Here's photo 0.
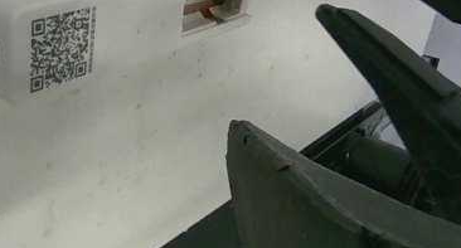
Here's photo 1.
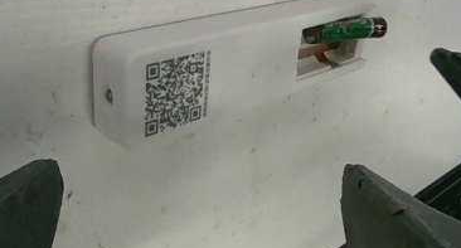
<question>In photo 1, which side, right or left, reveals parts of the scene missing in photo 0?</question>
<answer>left</answer>
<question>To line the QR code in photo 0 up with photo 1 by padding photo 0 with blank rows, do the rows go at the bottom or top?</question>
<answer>top</answer>
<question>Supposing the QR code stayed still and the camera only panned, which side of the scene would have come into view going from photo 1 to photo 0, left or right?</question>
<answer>right</answer>
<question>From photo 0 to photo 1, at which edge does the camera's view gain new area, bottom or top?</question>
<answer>top</answer>
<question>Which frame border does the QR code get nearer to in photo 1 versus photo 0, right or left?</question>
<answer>right</answer>
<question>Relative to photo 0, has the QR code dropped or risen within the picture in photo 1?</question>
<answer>dropped</answer>
